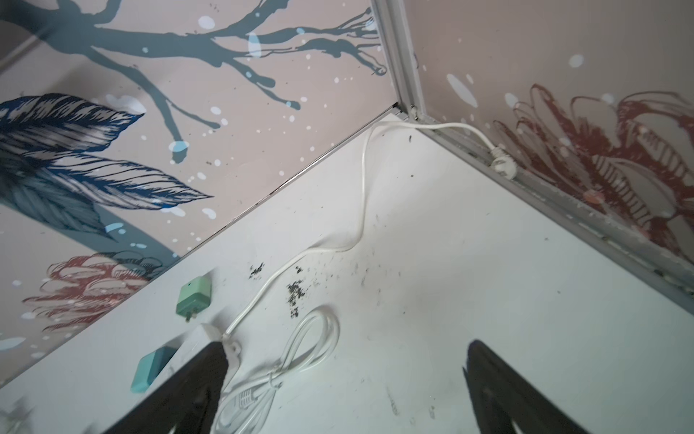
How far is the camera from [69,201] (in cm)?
40.2

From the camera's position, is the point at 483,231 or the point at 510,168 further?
the point at 510,168

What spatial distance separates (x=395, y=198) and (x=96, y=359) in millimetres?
560

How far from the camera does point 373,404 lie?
21.8 centimetres

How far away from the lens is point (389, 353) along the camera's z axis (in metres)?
0.236

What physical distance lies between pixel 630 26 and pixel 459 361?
0.255m

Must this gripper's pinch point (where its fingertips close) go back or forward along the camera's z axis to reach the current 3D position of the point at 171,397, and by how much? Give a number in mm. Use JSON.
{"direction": "back", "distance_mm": 28}

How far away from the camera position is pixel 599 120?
0.210 m

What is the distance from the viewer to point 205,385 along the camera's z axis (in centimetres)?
8.1

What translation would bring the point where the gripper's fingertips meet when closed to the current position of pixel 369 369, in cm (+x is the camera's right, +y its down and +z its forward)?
(2.3, 9.1, 14.0)

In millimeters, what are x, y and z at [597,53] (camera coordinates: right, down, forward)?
(190, -113, 183)

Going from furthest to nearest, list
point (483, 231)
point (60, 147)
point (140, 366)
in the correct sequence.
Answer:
point (60, 147), point (140, 366), point (483, 231)

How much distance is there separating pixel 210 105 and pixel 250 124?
66 mm

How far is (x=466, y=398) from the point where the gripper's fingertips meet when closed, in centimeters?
16.5

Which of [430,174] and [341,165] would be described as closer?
[430,174]

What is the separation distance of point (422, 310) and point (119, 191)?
1.696ft

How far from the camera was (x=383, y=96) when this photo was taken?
49.4 centimetres

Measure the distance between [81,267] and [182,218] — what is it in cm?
20.0

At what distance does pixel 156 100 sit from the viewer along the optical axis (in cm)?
37.2

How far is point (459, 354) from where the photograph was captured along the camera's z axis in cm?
21.2

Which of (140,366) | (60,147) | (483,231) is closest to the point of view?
(483,231)

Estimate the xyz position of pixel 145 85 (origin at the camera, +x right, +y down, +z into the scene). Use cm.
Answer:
(-29.5, -17.5, 35.7)

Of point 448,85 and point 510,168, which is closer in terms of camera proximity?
point 510,168

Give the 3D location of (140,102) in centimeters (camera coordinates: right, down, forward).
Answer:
(-30.9, -15.6, 36.6)

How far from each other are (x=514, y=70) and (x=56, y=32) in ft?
1.774

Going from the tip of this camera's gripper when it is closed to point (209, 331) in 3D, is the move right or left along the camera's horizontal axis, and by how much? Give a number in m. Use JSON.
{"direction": "left", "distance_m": 0.172}

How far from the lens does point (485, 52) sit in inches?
10.90
